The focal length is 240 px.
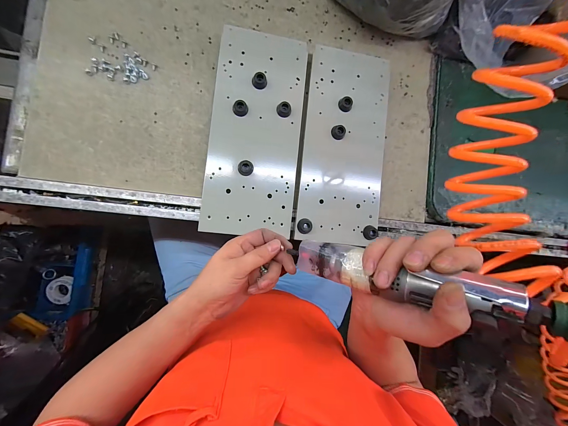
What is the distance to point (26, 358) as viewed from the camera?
0.684m

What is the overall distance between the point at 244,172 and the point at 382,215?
0.890 ft

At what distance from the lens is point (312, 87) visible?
0.422 metres

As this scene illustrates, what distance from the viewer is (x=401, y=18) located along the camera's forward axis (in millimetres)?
404

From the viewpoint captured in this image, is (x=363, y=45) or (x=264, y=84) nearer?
(x=264, y=84)

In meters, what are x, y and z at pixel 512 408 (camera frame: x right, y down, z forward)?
(0.827, 0.708, 0.868)

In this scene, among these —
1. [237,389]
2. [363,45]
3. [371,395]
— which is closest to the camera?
[237,389]

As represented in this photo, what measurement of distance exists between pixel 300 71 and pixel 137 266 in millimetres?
1026

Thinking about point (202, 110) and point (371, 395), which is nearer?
point (371, 395)

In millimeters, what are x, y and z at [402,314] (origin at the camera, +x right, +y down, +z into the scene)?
(107, 91, 217)

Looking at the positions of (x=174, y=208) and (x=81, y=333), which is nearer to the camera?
(x=174, y=208)

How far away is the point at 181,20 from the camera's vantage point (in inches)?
16.39

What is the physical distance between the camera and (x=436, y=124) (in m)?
0.480

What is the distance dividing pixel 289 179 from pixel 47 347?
838mm

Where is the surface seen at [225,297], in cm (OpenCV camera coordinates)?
(-7.2, 10.3, 29.4)

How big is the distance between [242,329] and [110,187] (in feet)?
1.011

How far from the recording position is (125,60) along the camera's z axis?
39.4 centimetres

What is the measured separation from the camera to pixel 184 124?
41.1cm

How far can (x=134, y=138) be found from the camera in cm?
39.7

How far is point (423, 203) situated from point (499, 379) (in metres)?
0.919

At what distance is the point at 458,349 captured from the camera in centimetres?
92.6

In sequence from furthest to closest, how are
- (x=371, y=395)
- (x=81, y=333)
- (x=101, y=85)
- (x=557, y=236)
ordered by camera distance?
(x=81, y=333) > (x=557, y=236) > (x=101, y=85) > (x=371, y=395)

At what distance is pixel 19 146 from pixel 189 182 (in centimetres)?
26.2
